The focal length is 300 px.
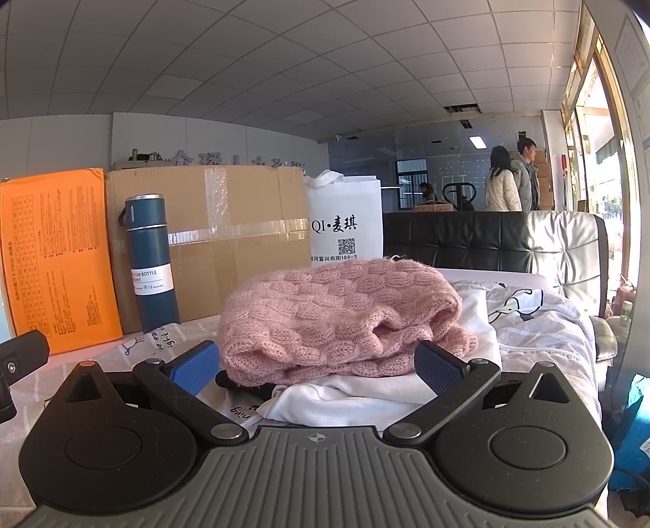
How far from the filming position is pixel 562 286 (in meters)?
1.11

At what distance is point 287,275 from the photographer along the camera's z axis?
314 mm

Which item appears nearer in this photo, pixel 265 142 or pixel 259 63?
pixel 259 63

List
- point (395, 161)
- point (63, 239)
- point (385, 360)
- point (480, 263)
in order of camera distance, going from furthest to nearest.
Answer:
1. point (395, 161)
2. point (480, 263)
3. point (63, 239)
4. point (385, 360)

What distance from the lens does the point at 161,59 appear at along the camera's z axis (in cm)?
210.8

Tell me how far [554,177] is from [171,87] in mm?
5315

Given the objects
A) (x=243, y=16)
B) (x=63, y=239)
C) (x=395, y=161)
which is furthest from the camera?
(x=395, y=161)

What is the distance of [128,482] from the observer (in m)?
0.04

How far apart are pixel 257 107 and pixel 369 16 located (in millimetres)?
2432

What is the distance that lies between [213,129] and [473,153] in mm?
4508

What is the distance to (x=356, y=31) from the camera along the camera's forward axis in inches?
82.24

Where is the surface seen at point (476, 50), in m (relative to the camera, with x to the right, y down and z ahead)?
(1.645, -2.235, 2.142)

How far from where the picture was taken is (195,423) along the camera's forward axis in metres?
0.06

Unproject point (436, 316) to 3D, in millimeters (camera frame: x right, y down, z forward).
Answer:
(104, 39, 243)

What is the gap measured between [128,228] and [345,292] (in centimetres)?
32.0

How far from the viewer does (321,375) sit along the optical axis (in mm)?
230

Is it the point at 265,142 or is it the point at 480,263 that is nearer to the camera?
the point at 480,263

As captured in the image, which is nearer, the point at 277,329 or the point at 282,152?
the point at 277,329

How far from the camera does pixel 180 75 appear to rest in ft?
8.33

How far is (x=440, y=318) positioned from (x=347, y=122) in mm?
5261

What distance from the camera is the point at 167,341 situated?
0.37m

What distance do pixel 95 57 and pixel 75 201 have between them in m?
2.76

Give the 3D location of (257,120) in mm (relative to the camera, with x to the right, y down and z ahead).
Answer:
(-912, -2412, 4405)
